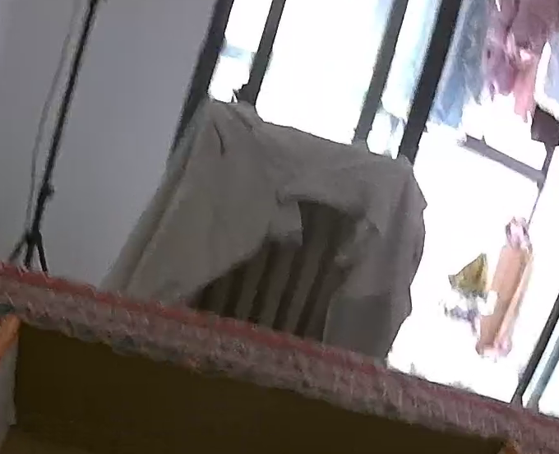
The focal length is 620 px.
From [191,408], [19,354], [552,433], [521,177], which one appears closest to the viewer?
[19,354]

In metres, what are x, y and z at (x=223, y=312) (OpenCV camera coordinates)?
(-0.111, 0.168, 1.212)

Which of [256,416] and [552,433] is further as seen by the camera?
[552,433]

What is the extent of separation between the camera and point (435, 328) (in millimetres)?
3834

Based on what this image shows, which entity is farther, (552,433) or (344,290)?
(344,290)

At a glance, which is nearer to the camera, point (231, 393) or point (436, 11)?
point (231, 393)

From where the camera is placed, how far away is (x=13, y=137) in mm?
1737

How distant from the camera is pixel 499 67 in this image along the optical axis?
3202 millimetres

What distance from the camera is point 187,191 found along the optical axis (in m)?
1.158

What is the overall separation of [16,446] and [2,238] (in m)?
1.644

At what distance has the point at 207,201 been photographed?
1.163 meters

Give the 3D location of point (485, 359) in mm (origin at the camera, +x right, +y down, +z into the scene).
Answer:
(1368, 799, 3807)

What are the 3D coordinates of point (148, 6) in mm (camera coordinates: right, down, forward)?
(-372, -691, 1788)

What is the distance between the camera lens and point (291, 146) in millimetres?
1185

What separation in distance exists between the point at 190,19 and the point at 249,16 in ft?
0.704

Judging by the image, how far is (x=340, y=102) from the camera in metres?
2.121

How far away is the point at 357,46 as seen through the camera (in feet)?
6.884

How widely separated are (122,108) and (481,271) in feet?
9.426

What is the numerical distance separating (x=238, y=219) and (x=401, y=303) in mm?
360

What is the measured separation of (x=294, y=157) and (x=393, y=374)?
60.7 centimetres

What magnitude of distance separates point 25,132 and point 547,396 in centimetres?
236.4

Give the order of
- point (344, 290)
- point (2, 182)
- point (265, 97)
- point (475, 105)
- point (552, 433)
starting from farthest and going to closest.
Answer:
point (475, 105), point (265, 97), point (2, 182), point (344, 290), point (552, 433)

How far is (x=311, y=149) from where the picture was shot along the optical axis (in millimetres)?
1193
